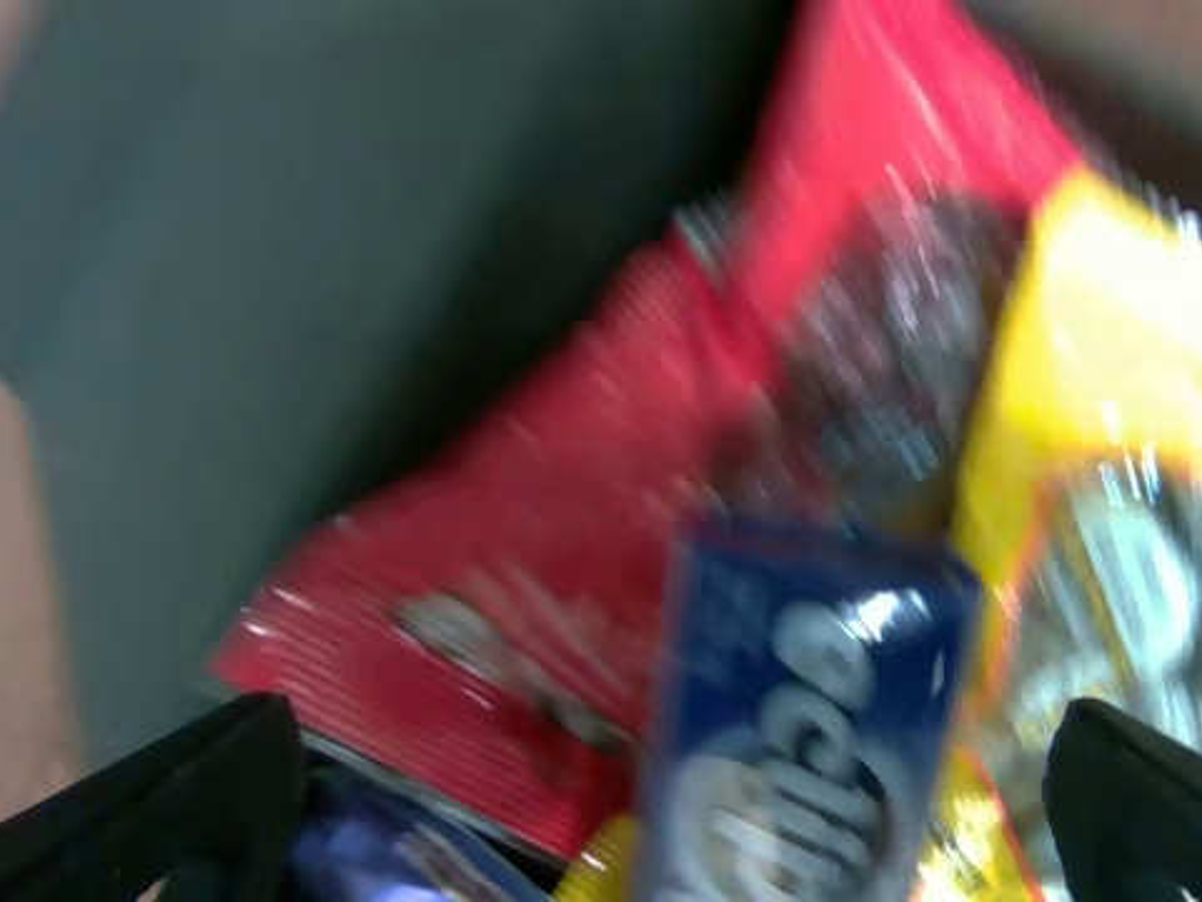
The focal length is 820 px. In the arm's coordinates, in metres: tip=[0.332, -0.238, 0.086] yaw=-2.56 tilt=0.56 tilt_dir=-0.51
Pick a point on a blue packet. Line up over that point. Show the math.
Blue packet: at (800, 702)
Where the gripper would land: (688, 708)
Gap right in the picture ~ 0.014 m
Gap up in the picture ~ 0.001 m
Picture right, in the arm's axes = (cos(yaw), sin(yaw)) = (cos(-2.56), sin(-2.56)) = (-0.836, -0.549)
Picture up, in the arm's axes = (-sin(yaw), cos(yaw)) = (0.549, -0.836)
Move = gap right * picture right + gap up * picture up = 0.014 * (-0.836, -0.549) + 0.001 * (0.549, -0.836) = (-0.011, -0.009) m
Goal = tip + move = (0.332, -0.238) + (-0.011, -0.009) = (0.321, -0.247) m
Length of the move = sqrt((-0.011)**2 + (-0.009)**2) = 0.014 m
Lined up already (within 0.02 m)? 0.014 < 0.02, so yes
